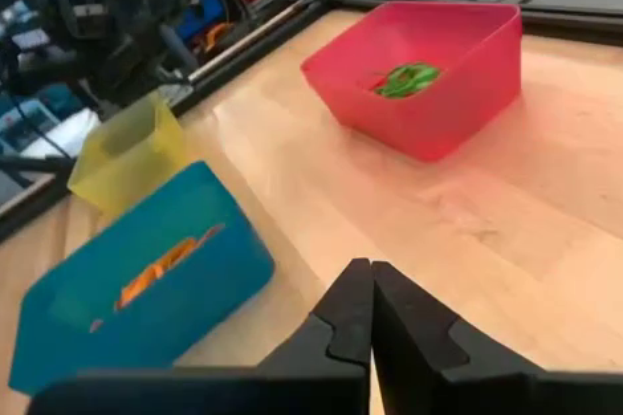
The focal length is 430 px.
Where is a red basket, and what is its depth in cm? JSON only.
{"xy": [459, 36], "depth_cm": 38.9}
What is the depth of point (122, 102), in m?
0.66
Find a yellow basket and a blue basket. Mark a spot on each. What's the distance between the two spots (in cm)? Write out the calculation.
Yellow basket: pixel (135, 154), depth ~ 49.5 cm
Blue basket: pixel (147, 333), depth ~ 28.5 cm
Gap across the image ~ 17.7 cm
Depth gap = 49.5 - 28.5 = 21.0 cm
Total distance = sqrt(gap across the image**2 + depth gap**2) = sqrt(17.7**2 + 21.0**2) = 27.5 cm
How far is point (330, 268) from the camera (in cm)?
31.1
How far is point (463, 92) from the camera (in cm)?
31.1
